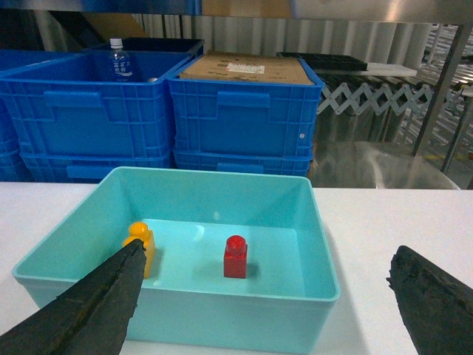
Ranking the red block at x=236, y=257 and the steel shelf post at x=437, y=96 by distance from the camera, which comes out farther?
Of the red block at x=236, y=257 and the steel shelf post at x=437, y=96, the one sitting further away is the steel shelf post.
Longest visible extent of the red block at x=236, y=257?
The true length of the red block at x=236, y=257, not its pixel size, is 6 cm.
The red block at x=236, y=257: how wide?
Width-wise, the red block at x=236, y=257 comes in at 3 cm.
